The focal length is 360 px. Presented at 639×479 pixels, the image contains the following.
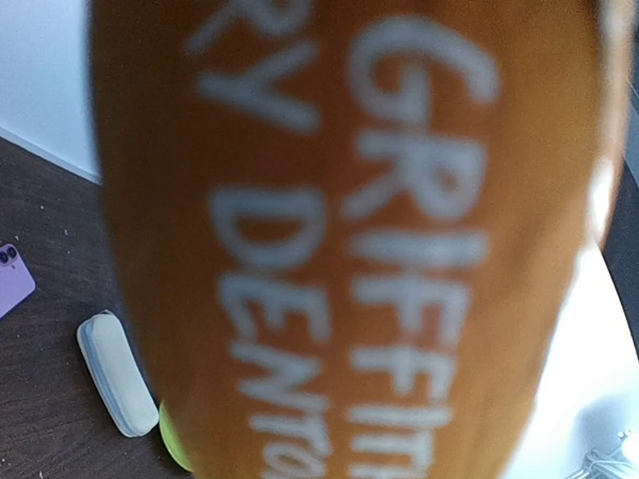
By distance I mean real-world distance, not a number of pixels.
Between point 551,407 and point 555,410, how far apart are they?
1.5cm

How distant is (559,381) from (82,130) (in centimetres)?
105.0

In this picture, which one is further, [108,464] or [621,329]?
[621,329]

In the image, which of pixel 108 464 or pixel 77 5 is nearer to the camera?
pixel 77 5

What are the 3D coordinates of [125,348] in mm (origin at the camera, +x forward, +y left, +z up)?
(446, 280, -153)

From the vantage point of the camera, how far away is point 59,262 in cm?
43.6

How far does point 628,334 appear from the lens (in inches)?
23.56

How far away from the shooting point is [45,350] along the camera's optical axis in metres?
0.343

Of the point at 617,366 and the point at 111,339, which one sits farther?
the point at 617,366

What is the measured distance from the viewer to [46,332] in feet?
1.175

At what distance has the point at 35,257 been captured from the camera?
39.0 centimetres

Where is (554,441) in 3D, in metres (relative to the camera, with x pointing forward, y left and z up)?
(0.580, -0.513, -0.441)

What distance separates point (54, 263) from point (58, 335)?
0.367 ft

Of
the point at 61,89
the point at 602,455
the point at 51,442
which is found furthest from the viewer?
the point at 602,455

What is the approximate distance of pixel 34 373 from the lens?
0.310m

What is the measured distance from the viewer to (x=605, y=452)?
543 mm

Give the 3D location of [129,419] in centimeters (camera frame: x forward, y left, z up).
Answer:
(39.0, 25.6, -23.7)

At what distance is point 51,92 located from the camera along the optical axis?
399mm

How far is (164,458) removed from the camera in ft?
1.489

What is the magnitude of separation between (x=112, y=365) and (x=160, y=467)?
182 mm

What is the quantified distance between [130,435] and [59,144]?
1.597ft

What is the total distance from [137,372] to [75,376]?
0.097 meters

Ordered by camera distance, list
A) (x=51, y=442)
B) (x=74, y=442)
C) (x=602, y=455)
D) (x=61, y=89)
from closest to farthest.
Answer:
(x=51, y=442) → (x=74, y=442) → (x=61, y=89) → (x=602, y=455)
